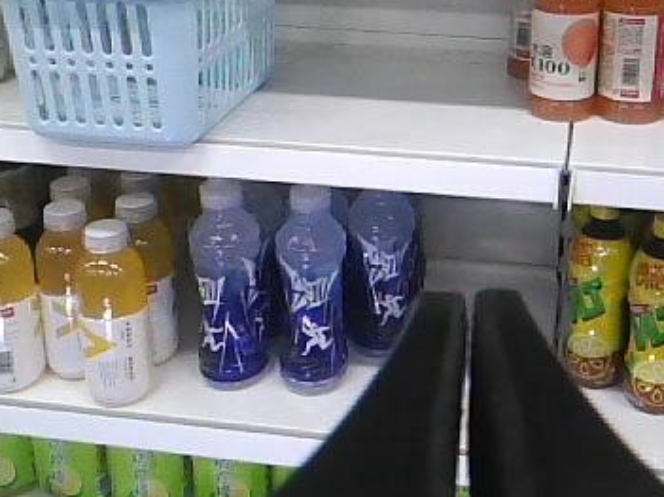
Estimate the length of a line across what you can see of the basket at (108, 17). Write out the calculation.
True size ≈ 24.9 cm
Endpoints: (2, 12), (272, 26)
Apparent size = sqrt((272 - 2)^2 + (26 - 12)^2) = 270 px
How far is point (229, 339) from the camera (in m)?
0.952
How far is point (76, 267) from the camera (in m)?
0.906
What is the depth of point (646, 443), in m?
0.895
